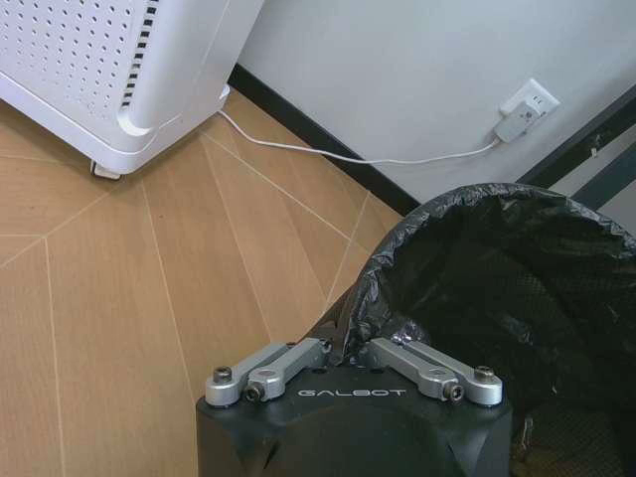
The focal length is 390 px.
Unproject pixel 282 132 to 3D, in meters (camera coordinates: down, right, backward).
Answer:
(-0.279, -0.094, -0.978)

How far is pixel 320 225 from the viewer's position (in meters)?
0.846

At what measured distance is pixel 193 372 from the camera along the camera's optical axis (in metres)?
0.513

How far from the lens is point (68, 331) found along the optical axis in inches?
18.09

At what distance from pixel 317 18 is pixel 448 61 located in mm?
296

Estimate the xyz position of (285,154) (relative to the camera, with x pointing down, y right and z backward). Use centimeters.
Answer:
(-21.4, -8.2, -93.3)

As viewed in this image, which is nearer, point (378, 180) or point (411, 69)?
point (411, 69)

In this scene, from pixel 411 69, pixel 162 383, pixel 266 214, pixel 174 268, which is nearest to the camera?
pixel 162 383

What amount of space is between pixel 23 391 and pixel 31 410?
2.3 cm

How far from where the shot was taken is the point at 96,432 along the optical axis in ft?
1.370

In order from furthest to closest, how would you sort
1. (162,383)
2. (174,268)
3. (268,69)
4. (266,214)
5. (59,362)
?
1. (268,69)
2. (266,214)
3. (174,268)
4. (162,383)
5. (59,362)

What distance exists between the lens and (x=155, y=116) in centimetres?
53.0

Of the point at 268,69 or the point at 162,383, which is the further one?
the point at 268,69

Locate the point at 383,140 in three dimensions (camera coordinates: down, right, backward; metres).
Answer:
(-0.253, 0.153, -0.957)

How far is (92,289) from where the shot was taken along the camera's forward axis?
0.505 metres

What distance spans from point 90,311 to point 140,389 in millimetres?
117

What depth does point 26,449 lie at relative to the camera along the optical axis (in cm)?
38.0

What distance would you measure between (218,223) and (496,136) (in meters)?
0.639

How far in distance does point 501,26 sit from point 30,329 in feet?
3.005

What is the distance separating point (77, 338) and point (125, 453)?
5.69 inches

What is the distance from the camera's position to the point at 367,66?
0.870m

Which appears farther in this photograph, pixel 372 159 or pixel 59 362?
pixel 372 159

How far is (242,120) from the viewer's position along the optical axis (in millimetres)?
919
